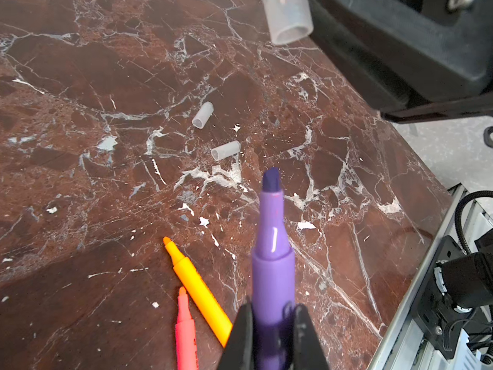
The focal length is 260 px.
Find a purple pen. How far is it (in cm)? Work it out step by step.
Location: (272, 251)
Opposite edges: (252, 286), (294, 286)
Span in the image = 294 − 252 = 42 px
Real span ≈ 1.3 cm
Distance = focal length × real span ÷ span in the image = 260 × 1.3 ÷ 42 = 8.0 cm
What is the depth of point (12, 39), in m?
0.275
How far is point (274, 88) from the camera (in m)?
0.461
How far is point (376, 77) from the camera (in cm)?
10.8
